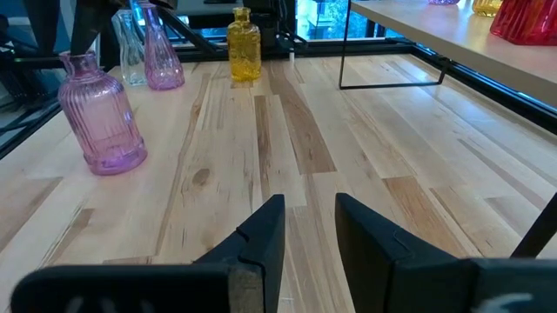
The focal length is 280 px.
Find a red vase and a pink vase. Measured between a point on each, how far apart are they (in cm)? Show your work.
Red vase: at (525, 23), depth ≈ 21.3 cm
Pink vase: at (91, 92), depth ≈ 27.7 cm
Gap in the image plane ≈ 37.5 cm
Depth gap = 27.7 − 21.3 = 6.4 cm
Distance = √(gap in the image plane² + depth gap²) = √(37.5² + 6.4²) = 38.0 cm
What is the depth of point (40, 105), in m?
0.478
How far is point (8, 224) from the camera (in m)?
0.261
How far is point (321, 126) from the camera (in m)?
0.413
